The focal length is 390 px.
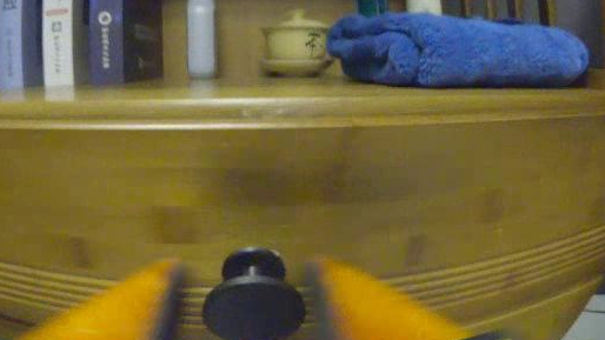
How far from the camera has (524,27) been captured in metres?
0.254

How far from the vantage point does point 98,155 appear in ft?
0.474

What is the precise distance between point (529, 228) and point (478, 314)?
6.3 centimetres

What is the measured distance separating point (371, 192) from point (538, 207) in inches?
4.19

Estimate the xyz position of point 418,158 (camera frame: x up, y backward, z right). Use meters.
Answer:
(0.005, -0.165, 0.051)

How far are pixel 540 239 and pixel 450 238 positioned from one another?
7.1cm

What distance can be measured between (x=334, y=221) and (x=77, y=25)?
32.7 centimetres

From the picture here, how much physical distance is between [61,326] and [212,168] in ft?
0.299

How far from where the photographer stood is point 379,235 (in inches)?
6.82

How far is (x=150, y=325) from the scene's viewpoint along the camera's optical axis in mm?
97

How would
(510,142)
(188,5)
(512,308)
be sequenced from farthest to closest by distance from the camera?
(188,5) > (512,308) > (510,142)

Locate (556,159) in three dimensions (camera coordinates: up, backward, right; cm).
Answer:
(0.1, -18.0, 14.1)

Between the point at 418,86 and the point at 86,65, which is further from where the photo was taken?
the point at 86,65

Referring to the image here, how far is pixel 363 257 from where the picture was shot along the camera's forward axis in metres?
0.175

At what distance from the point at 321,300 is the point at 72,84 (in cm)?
33.4

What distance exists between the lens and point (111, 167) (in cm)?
14.7

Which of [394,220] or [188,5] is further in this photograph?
[188,5]

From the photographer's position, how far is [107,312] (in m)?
0.101

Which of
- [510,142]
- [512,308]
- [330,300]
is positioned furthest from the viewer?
[512,308]

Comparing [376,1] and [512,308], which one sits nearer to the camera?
[512,308]

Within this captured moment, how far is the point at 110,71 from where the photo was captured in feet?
1.053

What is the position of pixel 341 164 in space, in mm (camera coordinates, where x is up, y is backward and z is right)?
(3, -160, 17)

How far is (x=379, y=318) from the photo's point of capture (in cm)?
10.6
